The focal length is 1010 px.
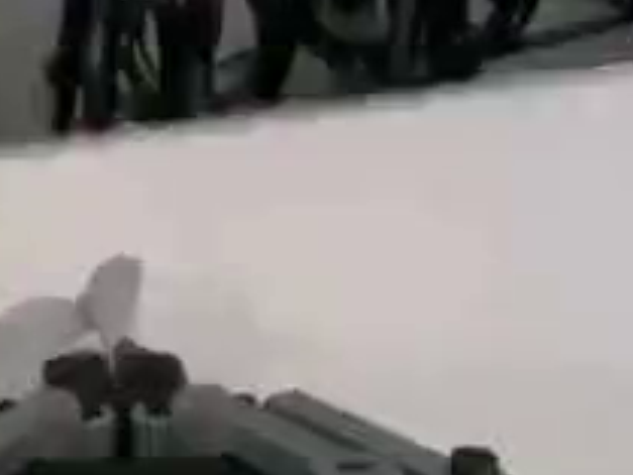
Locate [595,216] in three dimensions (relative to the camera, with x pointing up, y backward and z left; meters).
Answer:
(0.006, -0.288, -0.071)

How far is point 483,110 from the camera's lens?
338 millimetres

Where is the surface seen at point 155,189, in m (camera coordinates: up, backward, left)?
(0.015, -0.306, 0.049)

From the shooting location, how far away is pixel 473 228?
286 millimetres

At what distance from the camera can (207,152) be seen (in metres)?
0.32

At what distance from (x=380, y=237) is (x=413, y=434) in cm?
7.2

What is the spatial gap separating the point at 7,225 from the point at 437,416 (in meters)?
0.14

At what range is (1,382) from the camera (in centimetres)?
23.6

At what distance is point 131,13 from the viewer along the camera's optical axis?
2.603ft

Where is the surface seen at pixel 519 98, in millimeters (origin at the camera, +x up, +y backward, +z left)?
(45, -342, -63)

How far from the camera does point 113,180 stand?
1.016 feet

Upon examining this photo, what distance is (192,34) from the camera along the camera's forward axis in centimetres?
73.1

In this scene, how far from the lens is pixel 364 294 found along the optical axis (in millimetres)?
263

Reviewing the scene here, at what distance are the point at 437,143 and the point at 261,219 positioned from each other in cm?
6.6

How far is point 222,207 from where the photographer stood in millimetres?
297
